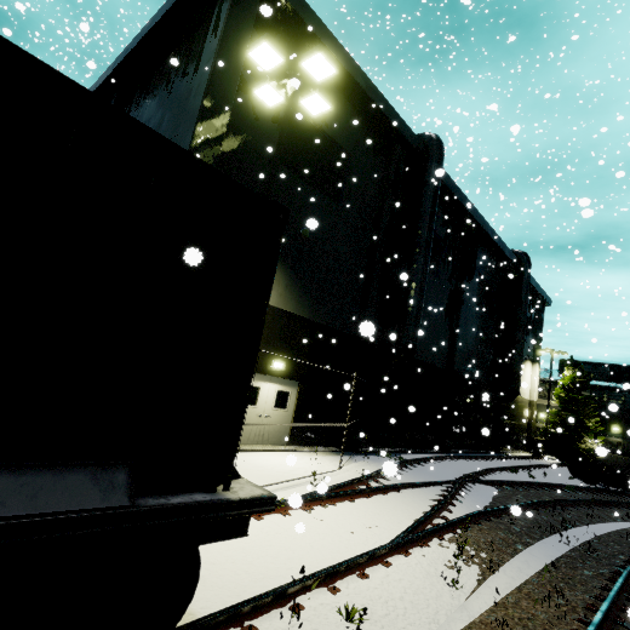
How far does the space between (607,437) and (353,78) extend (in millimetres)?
40308

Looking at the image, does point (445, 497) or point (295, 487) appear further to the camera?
point (445, 497)

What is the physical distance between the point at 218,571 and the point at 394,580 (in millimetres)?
2493

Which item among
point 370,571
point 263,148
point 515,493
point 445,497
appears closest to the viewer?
point 370,571

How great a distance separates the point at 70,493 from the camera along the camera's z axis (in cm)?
239

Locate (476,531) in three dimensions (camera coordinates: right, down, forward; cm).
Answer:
(357, 477, 882)

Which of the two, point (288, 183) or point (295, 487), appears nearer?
point (295, 487)

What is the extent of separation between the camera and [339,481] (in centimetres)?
1066

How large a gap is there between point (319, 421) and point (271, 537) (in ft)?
33.5

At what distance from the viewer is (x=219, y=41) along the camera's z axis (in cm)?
1168

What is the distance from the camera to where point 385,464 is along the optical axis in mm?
4407

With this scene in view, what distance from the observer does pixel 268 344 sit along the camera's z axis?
14.1m

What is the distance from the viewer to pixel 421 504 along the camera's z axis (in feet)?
32.7

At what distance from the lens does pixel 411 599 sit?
5261 millimetres

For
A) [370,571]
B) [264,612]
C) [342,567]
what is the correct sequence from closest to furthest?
1. [264,612]
2. [342,567]
3. [370,571]

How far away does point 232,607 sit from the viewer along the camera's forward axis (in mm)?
3851

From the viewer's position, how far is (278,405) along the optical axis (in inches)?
580

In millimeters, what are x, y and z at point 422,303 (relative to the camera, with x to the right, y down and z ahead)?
(5053, -593, 18524)

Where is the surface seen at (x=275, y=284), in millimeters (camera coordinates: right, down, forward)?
(-1481, -1181, 14321)

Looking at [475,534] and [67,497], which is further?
[475,534]

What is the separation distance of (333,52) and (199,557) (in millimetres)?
16913

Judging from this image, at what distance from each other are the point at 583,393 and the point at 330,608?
44.6 metres

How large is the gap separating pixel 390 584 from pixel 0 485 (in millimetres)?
5125
